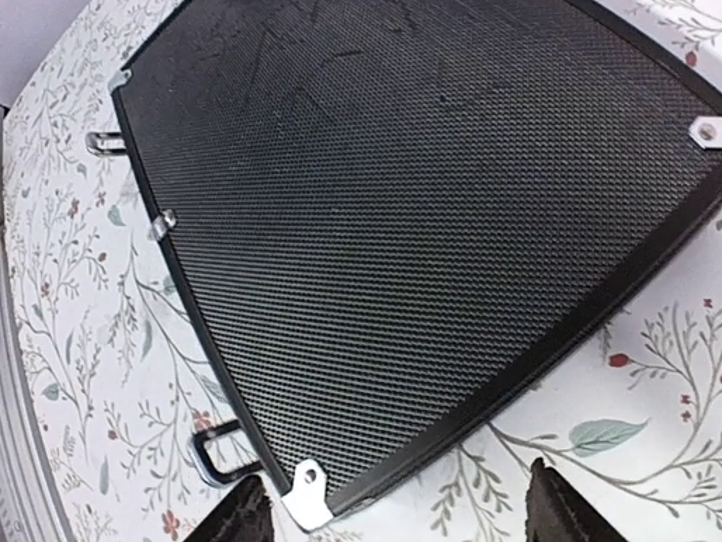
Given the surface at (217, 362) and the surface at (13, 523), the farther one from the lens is the surface at (13, 523).
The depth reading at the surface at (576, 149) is 5.3 in.
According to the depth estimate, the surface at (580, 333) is 4.9 in from the camera.
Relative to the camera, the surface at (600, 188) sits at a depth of 5.1 in.
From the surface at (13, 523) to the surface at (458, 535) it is 16.8 in.
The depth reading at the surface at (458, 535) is 7.1 in.
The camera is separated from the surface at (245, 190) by 7.5 in.
